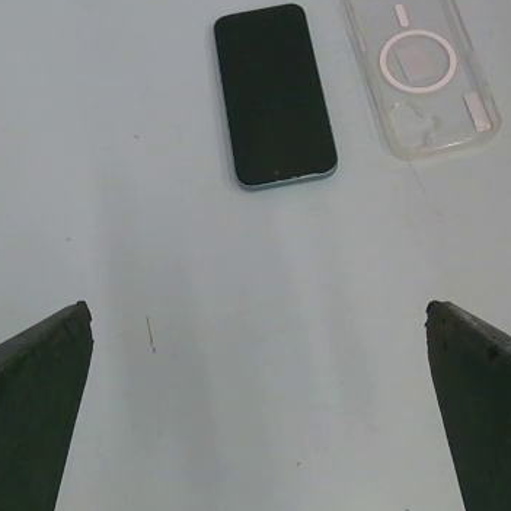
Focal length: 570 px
Query: For my lab report, what is the width of the phone?
Options: 6.9 centimetres | 3.1 centimetres
Result: 6.9 centimetres
Query: How far from the camera would you say the case at pixel 434,107 is?
Options: 12.2 centimetres | 39.9 centimetres | 72.1 centimetres | 22.1 centimetres
Result: 39.9 centimetres
Query: Now find how far the case at pixel 434,107 is from the phone at pixel 272,92.
Options: 11.4 centimetres | 23.4 centimetres | 5.6 centimetres | 47.8 centimetres
Result: 11.4 centimetres
